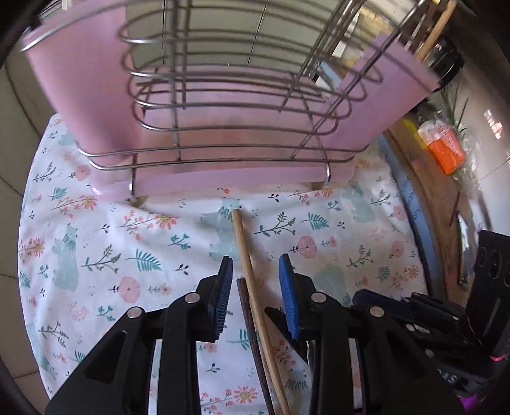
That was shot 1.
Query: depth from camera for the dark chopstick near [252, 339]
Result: 5 in
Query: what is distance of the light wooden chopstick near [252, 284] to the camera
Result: 6 in
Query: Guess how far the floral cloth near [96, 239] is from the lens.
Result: 5 in
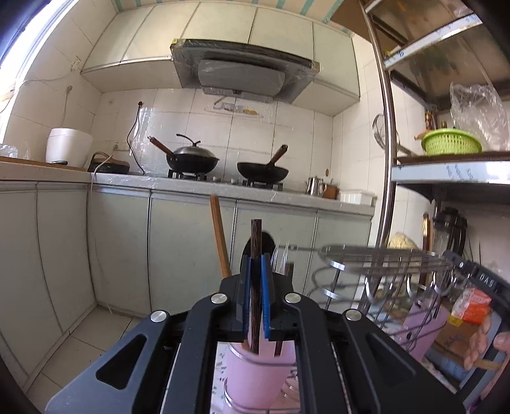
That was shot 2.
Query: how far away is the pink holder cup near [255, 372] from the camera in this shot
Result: 4 in
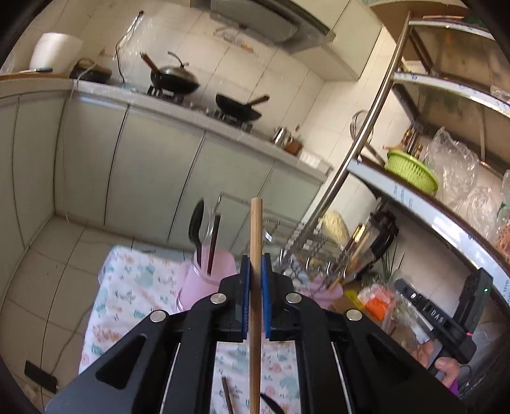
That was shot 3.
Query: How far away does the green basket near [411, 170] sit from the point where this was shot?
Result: 17 in
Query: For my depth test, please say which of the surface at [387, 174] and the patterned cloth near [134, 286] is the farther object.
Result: the surface at [387, 174]
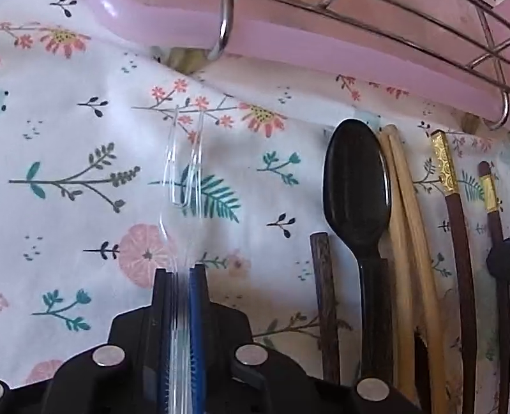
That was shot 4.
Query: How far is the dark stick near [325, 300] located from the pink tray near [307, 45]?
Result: 4 in
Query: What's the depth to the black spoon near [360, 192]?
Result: 6 in
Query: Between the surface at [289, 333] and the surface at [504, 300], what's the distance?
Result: 6 in
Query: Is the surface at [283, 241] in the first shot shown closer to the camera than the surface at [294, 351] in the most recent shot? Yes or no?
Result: no
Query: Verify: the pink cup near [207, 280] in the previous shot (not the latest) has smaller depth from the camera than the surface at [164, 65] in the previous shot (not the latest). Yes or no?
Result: yes
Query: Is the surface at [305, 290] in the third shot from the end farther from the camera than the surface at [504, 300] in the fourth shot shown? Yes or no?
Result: yes
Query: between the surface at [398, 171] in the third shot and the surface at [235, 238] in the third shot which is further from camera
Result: the surface at [235, 238] in the third shot
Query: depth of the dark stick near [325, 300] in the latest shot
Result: 6 in
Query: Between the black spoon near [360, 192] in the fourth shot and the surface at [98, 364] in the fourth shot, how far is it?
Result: 5 in
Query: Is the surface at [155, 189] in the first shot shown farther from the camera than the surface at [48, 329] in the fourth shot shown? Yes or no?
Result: yes
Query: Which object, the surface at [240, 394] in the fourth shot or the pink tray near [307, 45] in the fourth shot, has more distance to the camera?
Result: the pink tray near [307, 45] in the fourth shot
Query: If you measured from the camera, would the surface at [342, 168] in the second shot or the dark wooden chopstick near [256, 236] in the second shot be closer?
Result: the dark wooden chopstick near [256, 236] in the second shot
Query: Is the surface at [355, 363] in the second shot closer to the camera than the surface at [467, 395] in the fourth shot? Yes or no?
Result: yes
